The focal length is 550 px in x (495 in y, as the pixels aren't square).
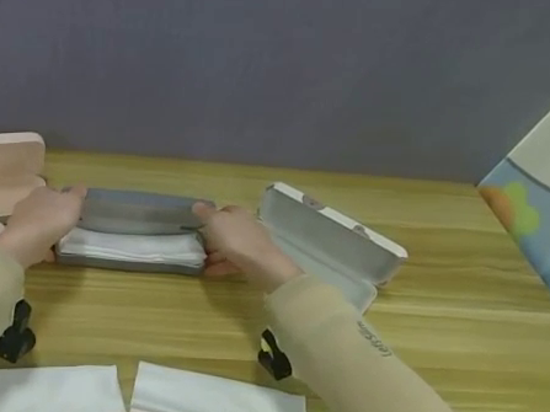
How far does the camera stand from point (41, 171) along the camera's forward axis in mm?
597

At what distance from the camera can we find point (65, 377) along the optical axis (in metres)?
0.431

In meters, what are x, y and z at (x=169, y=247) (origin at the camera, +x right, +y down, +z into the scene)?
(-0.110, 0.048, 0.581)

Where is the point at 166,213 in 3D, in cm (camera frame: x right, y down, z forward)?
(-11.5, 0.8, 58.8)

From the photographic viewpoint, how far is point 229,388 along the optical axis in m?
0.486

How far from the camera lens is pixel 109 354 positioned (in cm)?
46.7

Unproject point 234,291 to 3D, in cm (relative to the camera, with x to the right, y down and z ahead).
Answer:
(-4.0, 9.7, 57.3)

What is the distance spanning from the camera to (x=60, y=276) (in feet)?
1.696

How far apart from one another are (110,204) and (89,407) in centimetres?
23.6

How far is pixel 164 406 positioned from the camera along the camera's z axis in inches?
17.83

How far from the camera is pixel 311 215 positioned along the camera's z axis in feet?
2.003

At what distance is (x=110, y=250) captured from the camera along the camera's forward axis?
54.1cm

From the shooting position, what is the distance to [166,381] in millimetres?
471
